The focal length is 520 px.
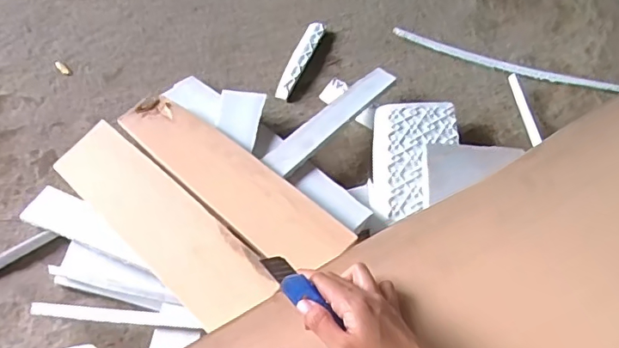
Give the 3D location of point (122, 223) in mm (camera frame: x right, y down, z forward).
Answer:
(-179, 48, 499)

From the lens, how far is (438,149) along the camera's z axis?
0.520 m

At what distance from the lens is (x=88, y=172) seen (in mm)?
533

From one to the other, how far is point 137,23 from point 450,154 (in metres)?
0.439

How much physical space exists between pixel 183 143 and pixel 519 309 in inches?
13.98

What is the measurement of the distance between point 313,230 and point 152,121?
0.721ft

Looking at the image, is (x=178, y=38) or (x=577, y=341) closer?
(x=577, y=341)

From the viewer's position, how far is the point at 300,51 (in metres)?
0.641

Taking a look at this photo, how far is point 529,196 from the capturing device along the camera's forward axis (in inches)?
18.65

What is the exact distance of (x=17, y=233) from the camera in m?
0.556

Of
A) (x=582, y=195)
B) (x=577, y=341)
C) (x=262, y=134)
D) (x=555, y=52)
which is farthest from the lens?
(x=555, y=52)

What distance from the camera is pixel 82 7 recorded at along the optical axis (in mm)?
696

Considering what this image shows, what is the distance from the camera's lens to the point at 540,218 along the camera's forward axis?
18.31 inches

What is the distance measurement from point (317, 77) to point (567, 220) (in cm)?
32.4

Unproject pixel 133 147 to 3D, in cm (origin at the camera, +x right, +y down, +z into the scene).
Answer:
(-18.4, -2.8, 54.4)

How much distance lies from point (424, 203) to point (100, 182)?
1.070ft

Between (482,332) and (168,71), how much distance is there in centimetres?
46.1

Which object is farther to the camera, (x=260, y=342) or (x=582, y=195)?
(x=582, y=195)

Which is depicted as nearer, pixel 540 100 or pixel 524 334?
pixel 524 334

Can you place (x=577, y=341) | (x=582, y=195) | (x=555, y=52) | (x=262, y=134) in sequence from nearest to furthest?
1. (x=577, y=341)
2. (x=582, y=195)
3. (x=262, y=134)
4. (x=555, y=52)

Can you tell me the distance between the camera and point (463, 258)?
1.477 ft

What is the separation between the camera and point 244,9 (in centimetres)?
69.5

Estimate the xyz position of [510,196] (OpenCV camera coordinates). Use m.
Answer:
(0.182, 0.020, 0.475)
